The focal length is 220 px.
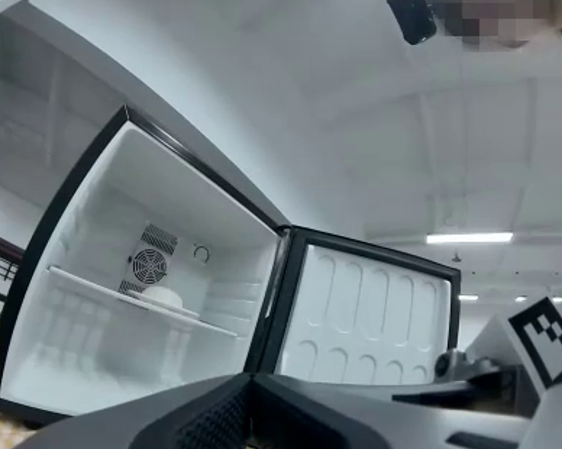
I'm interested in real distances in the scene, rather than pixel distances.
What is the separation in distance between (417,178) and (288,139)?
2.067m

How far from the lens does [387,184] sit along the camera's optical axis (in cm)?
340.8

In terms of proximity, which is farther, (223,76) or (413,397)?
(223,76)

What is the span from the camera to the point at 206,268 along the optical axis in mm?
565

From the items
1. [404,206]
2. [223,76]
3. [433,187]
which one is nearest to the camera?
[223,76]

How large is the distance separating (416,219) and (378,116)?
2.024 meters

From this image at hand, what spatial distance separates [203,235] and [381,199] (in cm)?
365.6

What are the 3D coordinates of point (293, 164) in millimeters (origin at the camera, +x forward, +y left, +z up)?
(2501, -143, 674)

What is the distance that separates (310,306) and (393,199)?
145.78 inches

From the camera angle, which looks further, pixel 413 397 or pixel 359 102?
pixel 359 102

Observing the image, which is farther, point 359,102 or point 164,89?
point 359,102

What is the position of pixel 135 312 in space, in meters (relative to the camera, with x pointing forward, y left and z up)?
(0.396, 0.326, -0.189)

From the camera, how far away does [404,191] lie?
340.7 cm

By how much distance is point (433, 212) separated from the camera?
11.518ft

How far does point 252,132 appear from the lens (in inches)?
78.70

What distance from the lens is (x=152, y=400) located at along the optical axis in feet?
0.187

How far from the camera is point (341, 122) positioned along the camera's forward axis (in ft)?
9.196

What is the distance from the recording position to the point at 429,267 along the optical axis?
44.9 cm

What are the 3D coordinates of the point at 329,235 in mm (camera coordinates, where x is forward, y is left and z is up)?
(478, -105, -22)

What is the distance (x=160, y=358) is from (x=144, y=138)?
47.9 cm

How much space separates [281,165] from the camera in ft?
7.608

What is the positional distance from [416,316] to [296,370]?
27.4 centimetres

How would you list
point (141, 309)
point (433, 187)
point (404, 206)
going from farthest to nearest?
point (404, 206) → point (433, 187) → point (141, 309)
